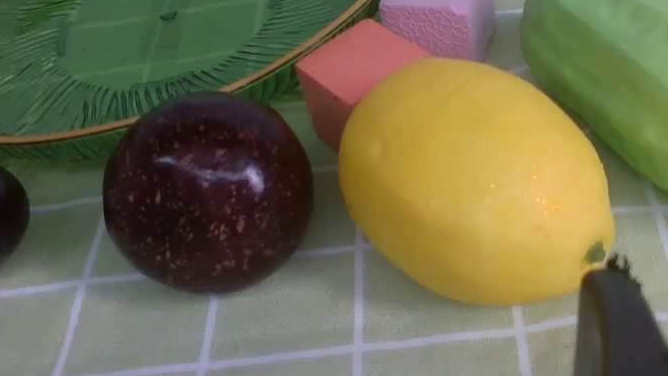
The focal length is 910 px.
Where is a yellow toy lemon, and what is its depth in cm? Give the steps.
Position in the image: (470, 162)
Edges: (403, 271), (551, 100)
Size in pixels = sqrt((551 - 403)^2 + (271 - 100)^2) = 226 px
True size: about 6.8 cm
Distance = focal length * true size / size in pixels = 910 * 6.8 / 226 = 27.4 cm
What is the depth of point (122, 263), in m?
0.326
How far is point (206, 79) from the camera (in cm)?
39.6
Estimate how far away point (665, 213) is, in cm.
29.8
